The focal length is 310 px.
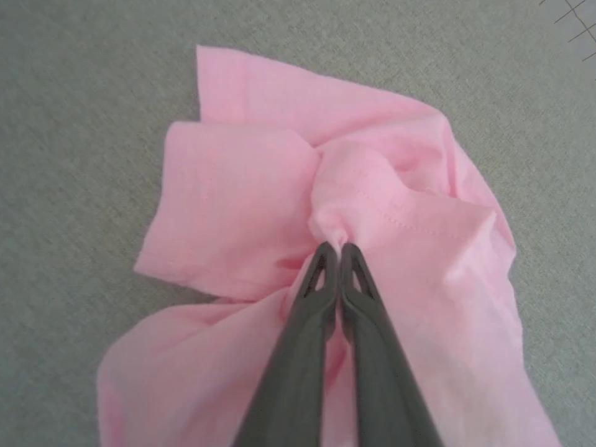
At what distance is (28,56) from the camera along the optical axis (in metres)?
0.138

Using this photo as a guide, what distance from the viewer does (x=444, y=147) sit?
0.476ft

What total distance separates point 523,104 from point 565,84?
53 mm

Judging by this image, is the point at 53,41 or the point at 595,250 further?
the point at 595,250

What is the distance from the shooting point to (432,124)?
0.143m

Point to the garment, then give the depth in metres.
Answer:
[239, 204], 0.136 metres

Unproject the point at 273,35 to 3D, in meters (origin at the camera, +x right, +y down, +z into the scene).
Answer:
(-0.012, -0.095, 0.154)

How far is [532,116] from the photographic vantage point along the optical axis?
0.596 ft

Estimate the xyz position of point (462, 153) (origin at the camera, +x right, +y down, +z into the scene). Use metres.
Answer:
(0.084, -0.036, 0.149)

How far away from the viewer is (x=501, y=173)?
170 millimetres

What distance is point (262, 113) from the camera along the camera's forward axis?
0.145m

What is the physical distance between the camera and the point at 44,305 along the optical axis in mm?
133

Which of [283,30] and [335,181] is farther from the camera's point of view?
[283,30]

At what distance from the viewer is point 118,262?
0.137 meters

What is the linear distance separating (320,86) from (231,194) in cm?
6.8

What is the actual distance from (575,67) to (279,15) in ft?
0.724

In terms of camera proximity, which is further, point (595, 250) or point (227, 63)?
point (595, 250)

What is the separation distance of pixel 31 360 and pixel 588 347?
29.1 cm
